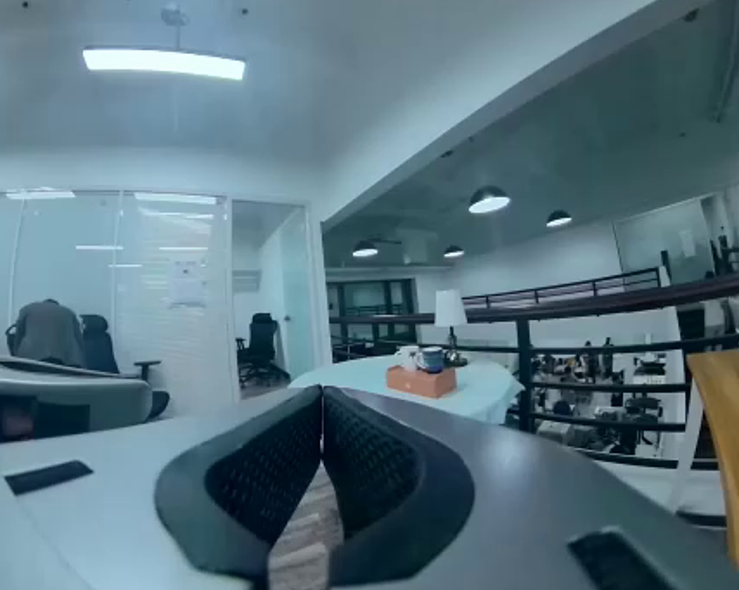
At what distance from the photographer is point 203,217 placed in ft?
7.063

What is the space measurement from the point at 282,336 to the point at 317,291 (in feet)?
4.518

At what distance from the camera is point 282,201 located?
2611mm

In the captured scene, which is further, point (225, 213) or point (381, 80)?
point (225, 213)

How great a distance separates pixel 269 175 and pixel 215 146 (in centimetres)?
67.2

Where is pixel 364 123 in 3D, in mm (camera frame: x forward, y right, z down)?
(2140, -7, -1581)

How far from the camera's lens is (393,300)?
621.5 cm

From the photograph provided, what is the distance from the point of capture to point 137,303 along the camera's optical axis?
1.778 m

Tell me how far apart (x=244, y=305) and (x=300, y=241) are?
237.2 cm

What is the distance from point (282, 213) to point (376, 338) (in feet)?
5.948

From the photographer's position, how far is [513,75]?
1.042 meters

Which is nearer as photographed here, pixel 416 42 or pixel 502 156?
pixel 416 42

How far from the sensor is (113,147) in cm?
156.8

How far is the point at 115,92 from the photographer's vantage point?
4.597 feet

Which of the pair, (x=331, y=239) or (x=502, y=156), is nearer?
(x=502, y=156)

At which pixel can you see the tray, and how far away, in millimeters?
(419, 381), 951 millimeters

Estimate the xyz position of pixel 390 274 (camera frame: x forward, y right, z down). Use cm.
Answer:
(618.3, 49.4, -48.2)

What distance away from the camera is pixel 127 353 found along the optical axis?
5.560ft
